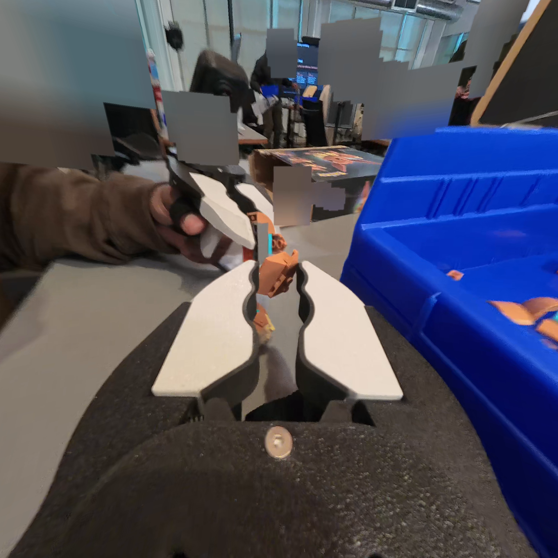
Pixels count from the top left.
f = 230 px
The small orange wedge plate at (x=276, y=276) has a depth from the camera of 14 centimetres.
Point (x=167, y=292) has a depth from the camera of 27 centimetres.
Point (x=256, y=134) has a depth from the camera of 194 centimetres.
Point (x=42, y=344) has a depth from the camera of 21 centimetres.
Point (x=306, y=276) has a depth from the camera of 11 centimetres.
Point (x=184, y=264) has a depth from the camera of 32 centimetres.
